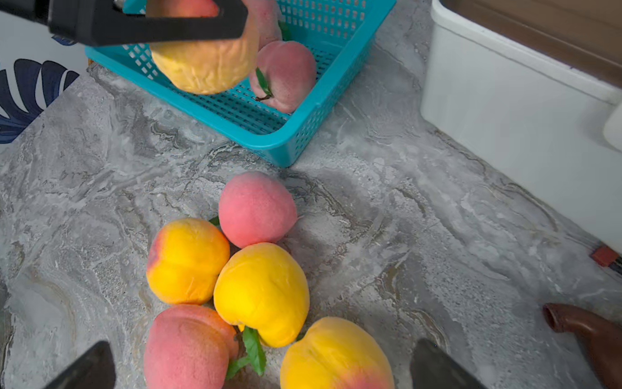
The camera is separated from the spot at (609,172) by 236mm.
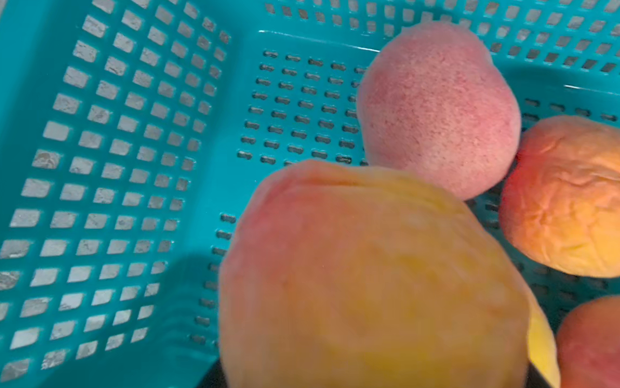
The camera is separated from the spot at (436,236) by 76mm.
